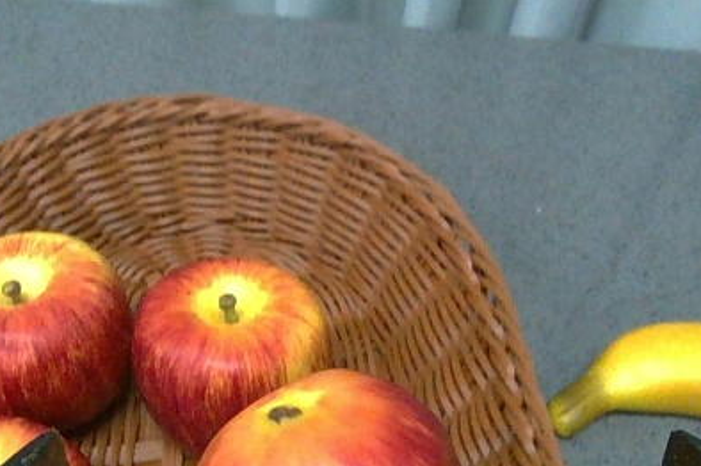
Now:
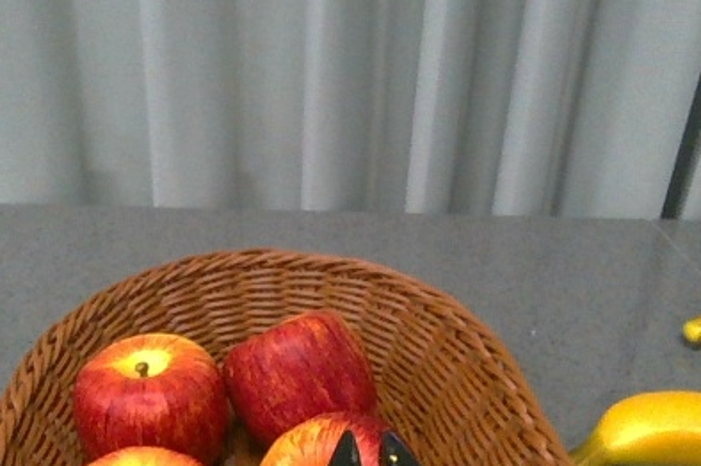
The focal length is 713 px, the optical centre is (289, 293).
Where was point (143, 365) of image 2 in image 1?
[13, 285]
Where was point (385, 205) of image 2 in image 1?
[380, 13]
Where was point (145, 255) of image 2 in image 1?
[72, 72]
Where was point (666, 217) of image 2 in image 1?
out of view
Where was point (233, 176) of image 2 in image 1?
out of view
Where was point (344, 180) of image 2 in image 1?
out of view
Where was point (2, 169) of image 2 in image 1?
out of view
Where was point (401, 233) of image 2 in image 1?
[394, 56]
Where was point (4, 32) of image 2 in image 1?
out of view
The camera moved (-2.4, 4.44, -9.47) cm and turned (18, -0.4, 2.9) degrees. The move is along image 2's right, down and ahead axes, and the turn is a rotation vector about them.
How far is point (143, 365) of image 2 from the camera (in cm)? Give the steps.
Match in image 1: (13, 285)
Lens distortion: small
Corrected for the turn = (13, 285) rotated by (-18, 0.4, -2.9) degrees = (11, 530)
Parallax in y = 530 - 365 = 165 px
Pixels from centre = 530 - 293 = 237 px
Depth = (focal length × move down - pixels from centre × move ahead) / parallax = (713 × 4.44 - 237 × (-9.47)) / 165 = (3165.72 - (-2244.39)) / 165 = 5410.11 / 165 = 32.8 cm
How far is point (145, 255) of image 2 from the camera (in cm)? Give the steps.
Match in image 1: (72, 72)
Lens distortion: small
Corrected for the turn = (72, 72) rotated by (-18, 0.4, -2.9) degrees = (82, 313)
Parallax in x = 82 - 145 = -63 px
Pixels from centre = 82 - 289 = -207 px
Depth = (focal length × move right - pixels from centre × move ahead) / parallax = (713 × (-2.4) - (-207) × (-9.47)) / (-63) = (-1711.2 - 1960.29) / (-63) = -3671.49 / (-63) = 58.3 cm
